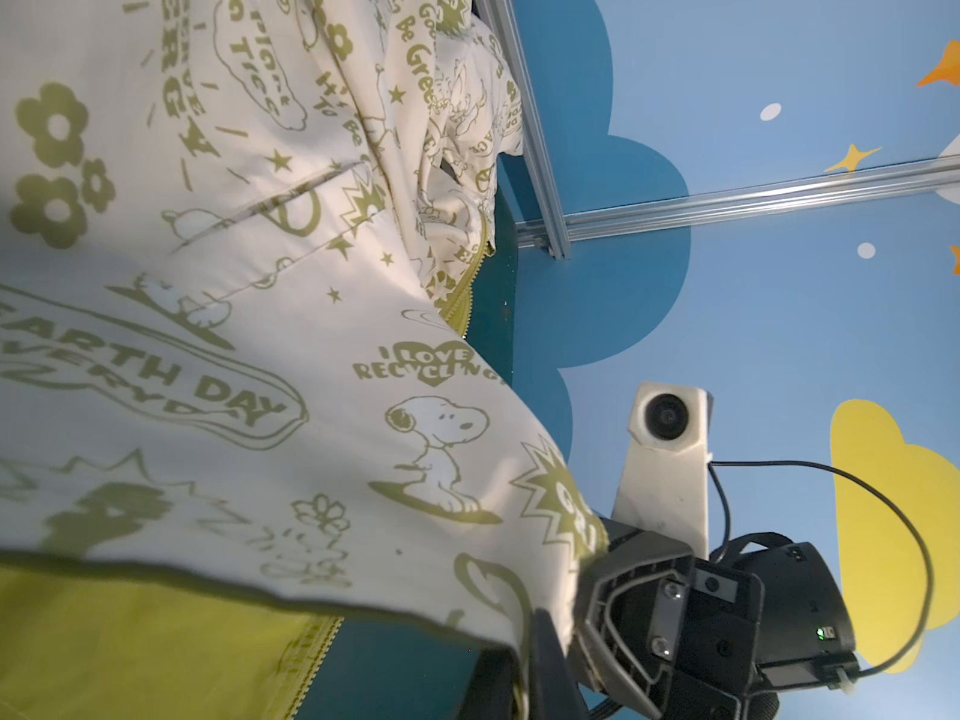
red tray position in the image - no red tray visible
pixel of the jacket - (390, 374)
